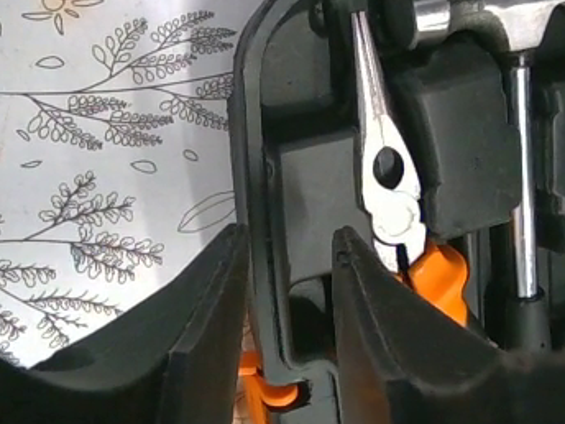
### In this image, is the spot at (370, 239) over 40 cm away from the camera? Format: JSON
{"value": false}

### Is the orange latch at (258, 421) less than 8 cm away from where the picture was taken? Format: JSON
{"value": false}

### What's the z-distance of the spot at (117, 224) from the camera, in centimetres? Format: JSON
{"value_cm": 18.1}

